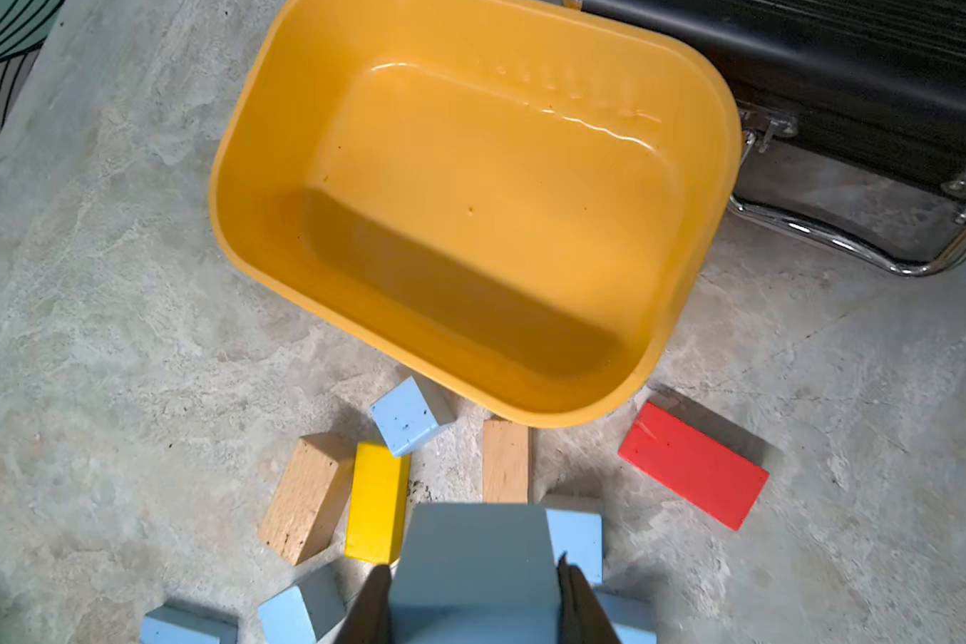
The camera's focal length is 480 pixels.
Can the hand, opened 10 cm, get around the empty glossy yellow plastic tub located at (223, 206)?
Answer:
No.
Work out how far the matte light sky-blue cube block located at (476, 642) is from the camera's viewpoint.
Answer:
7.5 cm.
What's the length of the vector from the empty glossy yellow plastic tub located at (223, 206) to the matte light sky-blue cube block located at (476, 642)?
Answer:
24.8 cm.
